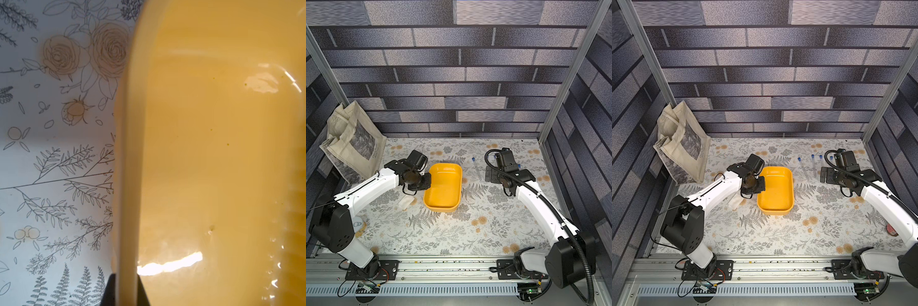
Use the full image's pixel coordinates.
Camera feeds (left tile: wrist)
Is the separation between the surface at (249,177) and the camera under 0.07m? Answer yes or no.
no
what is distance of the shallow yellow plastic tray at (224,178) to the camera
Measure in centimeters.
14.7cm
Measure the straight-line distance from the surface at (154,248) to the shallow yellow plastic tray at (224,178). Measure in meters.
0.063m
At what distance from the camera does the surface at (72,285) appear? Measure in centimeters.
17.9cm
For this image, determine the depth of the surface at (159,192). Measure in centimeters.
13.0cm
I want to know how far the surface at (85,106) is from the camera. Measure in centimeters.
16.6cm
